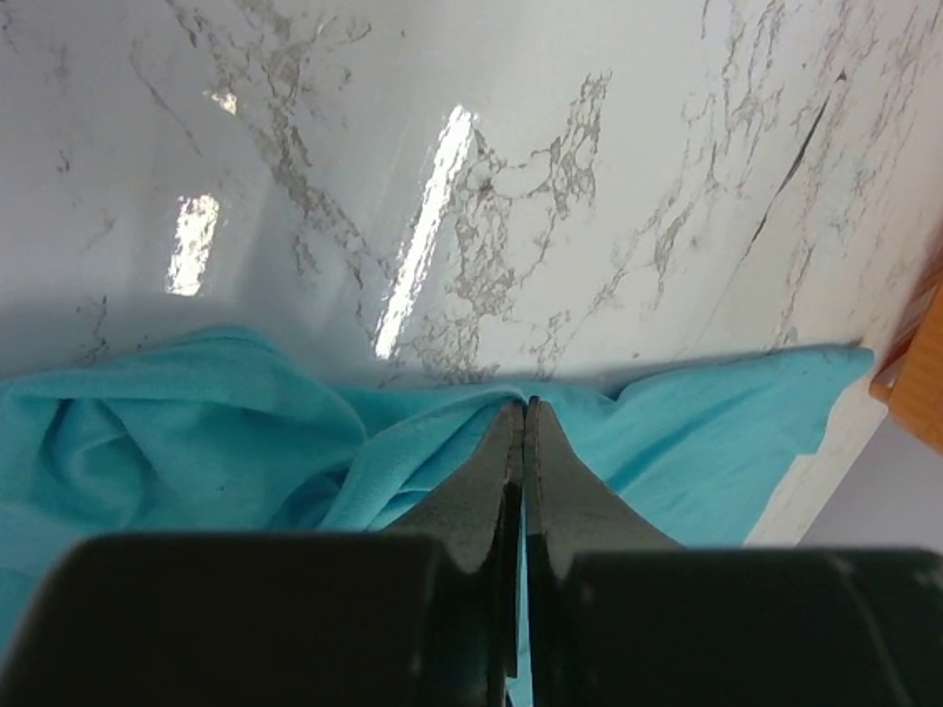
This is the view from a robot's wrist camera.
Query: How far should you strafe to line up with the teal cloth near (x=205, y=433)?
A) 8.6cm right
B) 8.6cm left
Result: B
Query: how far do the fingers have to go forward to get to the teal cloth near (x=205, y=433)
Report lengths in cm.
Result: 0.9cm
